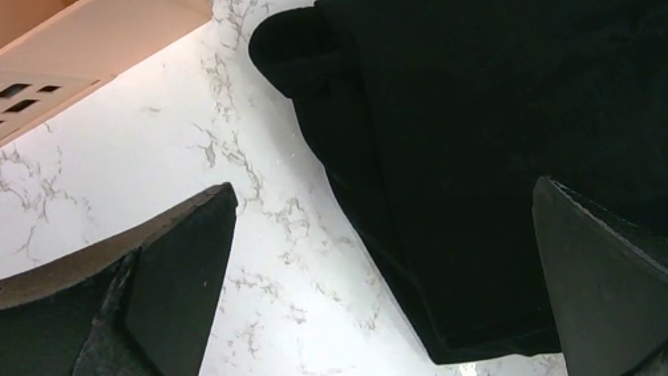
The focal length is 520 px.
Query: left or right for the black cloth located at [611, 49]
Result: Right
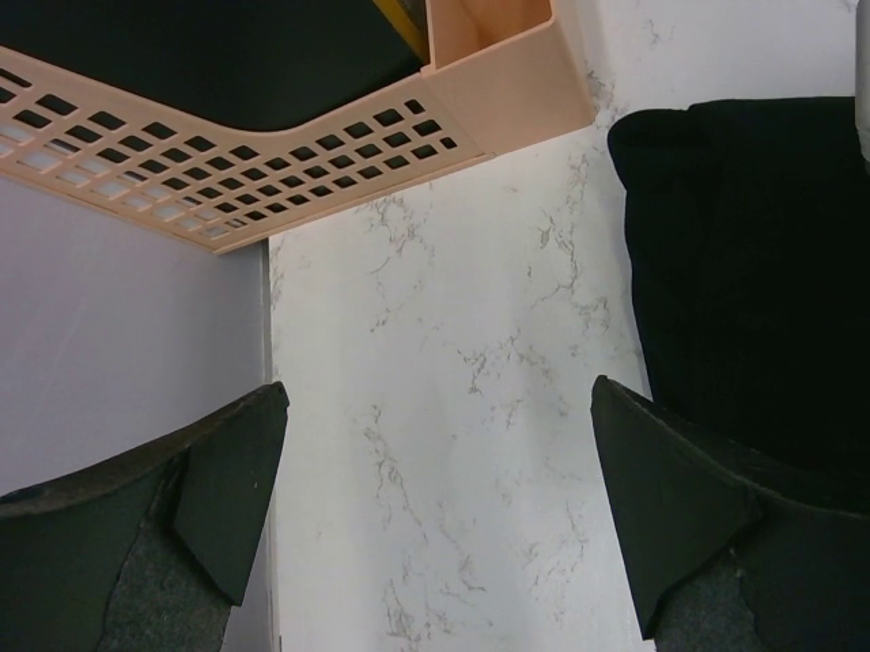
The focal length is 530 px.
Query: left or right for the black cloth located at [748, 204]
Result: Right
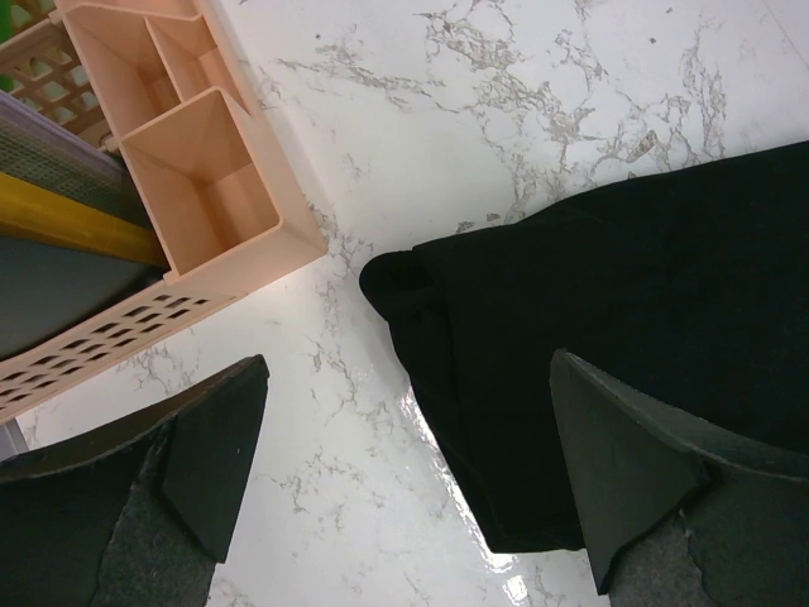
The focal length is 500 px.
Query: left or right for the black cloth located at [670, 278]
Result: Right
